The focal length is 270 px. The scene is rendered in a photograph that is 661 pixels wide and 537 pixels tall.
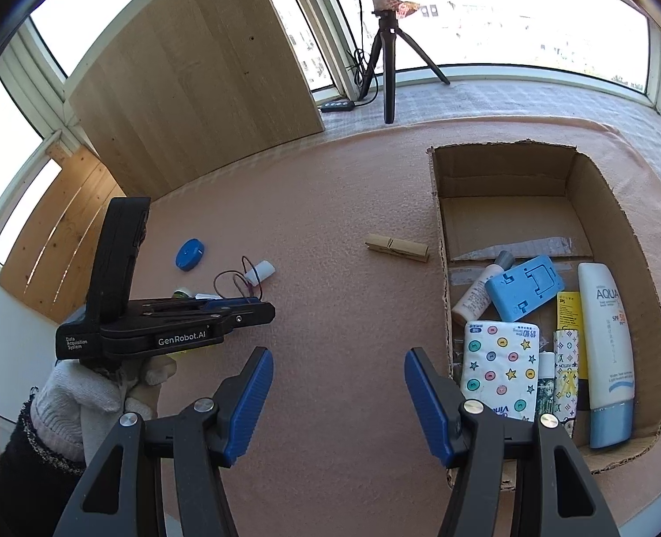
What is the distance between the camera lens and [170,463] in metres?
0.206

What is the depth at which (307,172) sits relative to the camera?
0.368 meters

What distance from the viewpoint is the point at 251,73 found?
35.0 cm

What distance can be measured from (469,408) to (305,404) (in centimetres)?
16.4

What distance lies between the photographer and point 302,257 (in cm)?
28.5

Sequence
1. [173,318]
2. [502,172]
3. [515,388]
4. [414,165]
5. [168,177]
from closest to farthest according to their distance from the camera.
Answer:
[515,388] < [173,318] < [502,172] < [414,165] < [168,177]

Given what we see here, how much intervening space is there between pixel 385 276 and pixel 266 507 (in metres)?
0.234

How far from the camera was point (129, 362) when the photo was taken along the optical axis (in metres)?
0.138

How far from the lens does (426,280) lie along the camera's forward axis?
8.75 inches

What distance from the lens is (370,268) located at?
249 mm

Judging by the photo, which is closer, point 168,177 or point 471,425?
point 471,425

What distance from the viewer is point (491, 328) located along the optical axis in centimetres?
15.0

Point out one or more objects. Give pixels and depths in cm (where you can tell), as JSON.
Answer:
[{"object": "cardboard box", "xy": [504, 188], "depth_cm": 22.4}, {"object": "sunscreen tube", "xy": [608, 364]}, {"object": "tissue pack", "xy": [500, 369], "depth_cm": 13.4}, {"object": "blue case", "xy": [524, 287], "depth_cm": 16.5}]

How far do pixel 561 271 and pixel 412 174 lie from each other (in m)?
0.193

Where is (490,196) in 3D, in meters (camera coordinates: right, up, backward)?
(0.161, 0.075, -0.235)

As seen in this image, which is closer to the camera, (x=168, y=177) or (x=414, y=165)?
(x=414, y=165)

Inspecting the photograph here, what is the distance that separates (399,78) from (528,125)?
0.279 m

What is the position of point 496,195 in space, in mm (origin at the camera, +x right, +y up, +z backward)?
(167, 76, -233)
